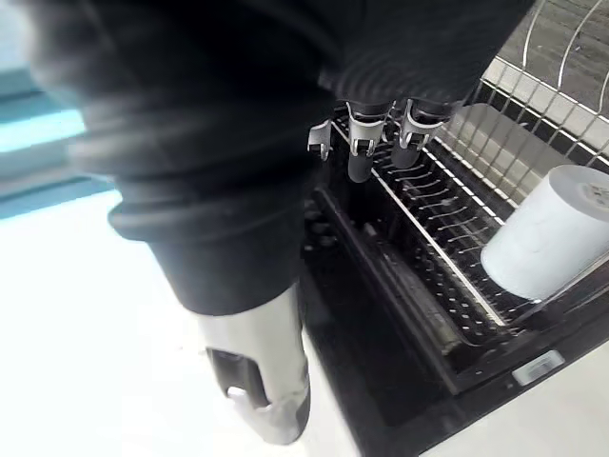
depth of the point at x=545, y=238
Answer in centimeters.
Roughly 26.3 centimeters
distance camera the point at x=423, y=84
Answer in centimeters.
Roughly 7.8 centimeters
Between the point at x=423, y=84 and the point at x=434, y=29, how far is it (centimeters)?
Roughly 1.8 centimeters
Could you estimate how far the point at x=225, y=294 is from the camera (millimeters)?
Roughly 63 millimeters
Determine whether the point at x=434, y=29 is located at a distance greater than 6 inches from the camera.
No
